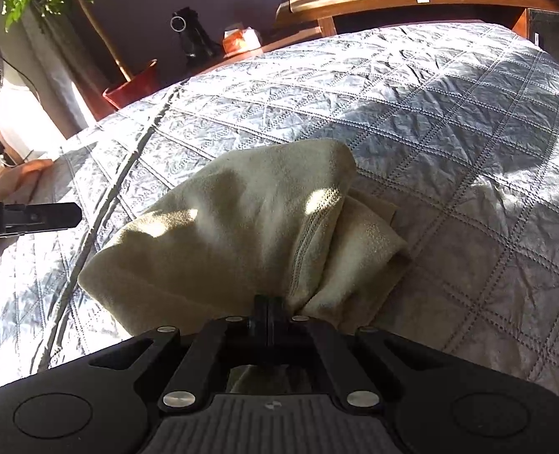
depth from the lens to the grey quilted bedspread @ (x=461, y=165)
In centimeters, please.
Approx. 20.3 cm.
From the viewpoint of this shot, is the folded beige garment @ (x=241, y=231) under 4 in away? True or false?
False.
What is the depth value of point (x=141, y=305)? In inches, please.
Approx. 5.8 in.
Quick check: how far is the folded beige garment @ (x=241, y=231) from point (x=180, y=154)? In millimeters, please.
Approx. 224 mm.
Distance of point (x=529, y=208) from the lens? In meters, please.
Approx. 0.161 m.
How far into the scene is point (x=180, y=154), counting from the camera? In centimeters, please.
Approx. 34.4 cm.
